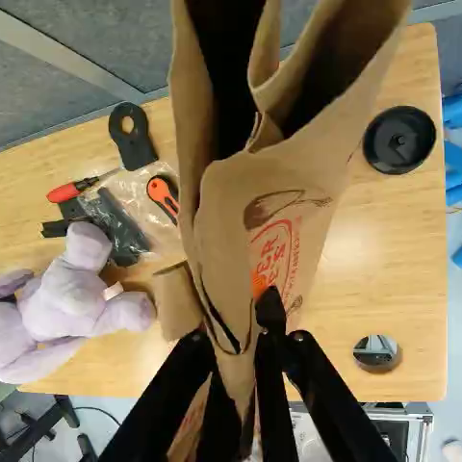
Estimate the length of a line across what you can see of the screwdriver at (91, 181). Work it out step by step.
Real span ≈ 14.3 cm
Opposite edges: (48, 199), (116, 172)
Span in pixels = √((116 - 48)² + (199 - 172)²) = 73 px
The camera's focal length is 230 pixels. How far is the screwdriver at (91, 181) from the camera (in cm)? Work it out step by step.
Distance from the camera = focal length × real span / span in pixels = 230 × 14.3 / 73 = 45.1 cm
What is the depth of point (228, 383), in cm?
9.9
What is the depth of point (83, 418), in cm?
162.0
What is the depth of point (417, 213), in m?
0.342
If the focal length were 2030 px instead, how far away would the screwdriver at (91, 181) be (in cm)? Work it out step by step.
Distance from the camera = focal length × real span / span in pixels = 2030 × 14.3 / 73 = 397.7 cm
